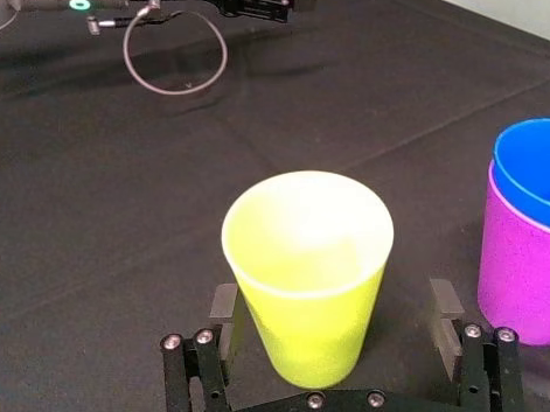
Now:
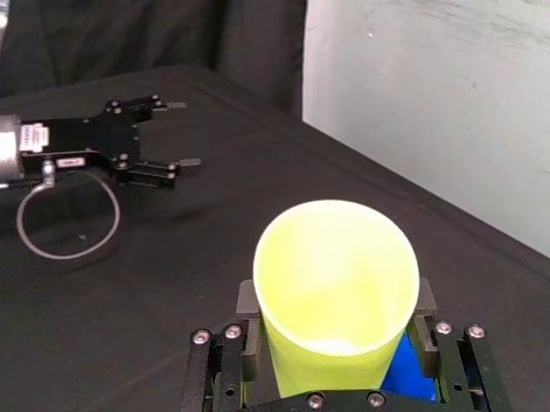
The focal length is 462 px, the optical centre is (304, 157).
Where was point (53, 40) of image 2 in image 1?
out of view
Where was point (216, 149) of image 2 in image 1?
[327, 16]
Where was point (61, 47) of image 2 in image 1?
out of view
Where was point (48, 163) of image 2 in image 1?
out of view
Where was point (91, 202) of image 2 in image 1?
[197, 59]
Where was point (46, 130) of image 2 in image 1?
out of view
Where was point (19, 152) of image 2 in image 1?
out of view
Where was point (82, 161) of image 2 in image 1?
out of view
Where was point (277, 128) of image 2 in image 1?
out of view
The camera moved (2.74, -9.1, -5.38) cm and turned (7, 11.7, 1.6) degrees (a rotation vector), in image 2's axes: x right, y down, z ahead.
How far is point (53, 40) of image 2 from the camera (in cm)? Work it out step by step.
Match in image 1: out of view, so can't triangulate
Estimated depth ≈ 74.1 cm
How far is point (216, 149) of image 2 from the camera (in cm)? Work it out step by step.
Match in image 1: (327, 16)
Lens distortion: small
Without the rotation = (327, 16) rotated by (-7, -11.7, -1.6) degrees = (230, 75)
Parallax in y = 75 − 149 = -74 px
Pixels from centre = 75 − 157 = -82 px
Depth = (focal length × move down − pixels from centre × move ahead) / parallax = (462 × (-9.1) − (-82) × (-5.38)) / (-74) = (-4204.2 − 441.16) / (-74) = -4645.36 / (-74) = 62.8 cm
